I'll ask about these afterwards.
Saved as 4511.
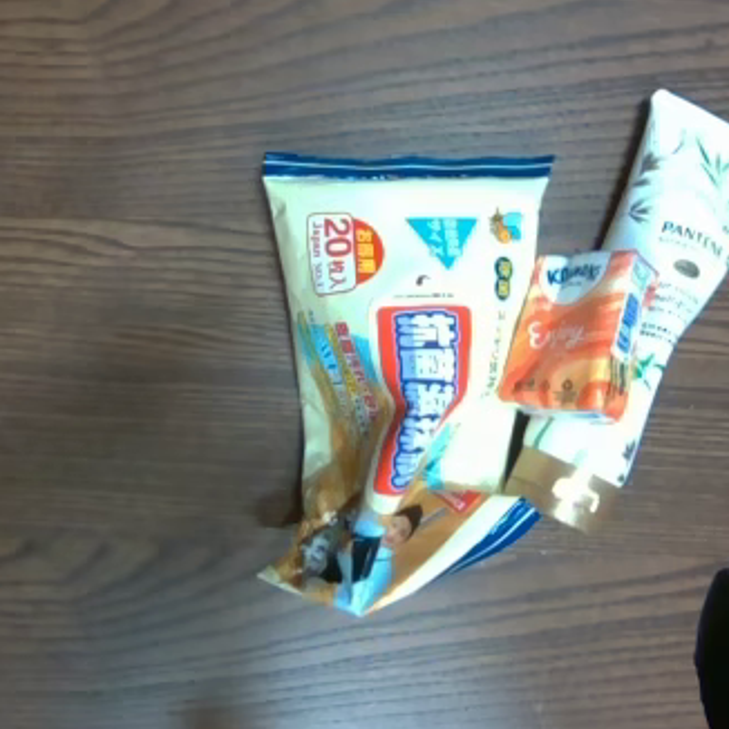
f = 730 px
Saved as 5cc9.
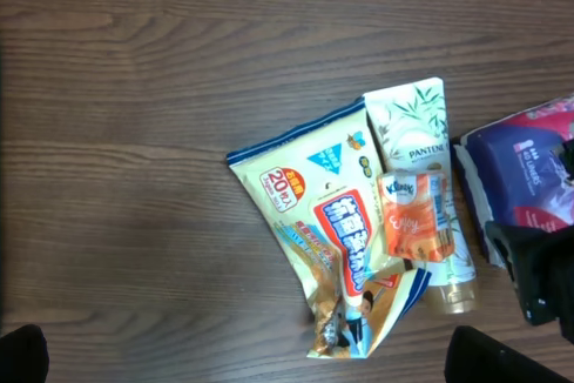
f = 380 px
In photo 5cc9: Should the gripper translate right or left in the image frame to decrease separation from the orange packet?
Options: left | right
right

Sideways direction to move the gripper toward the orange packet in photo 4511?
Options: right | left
right

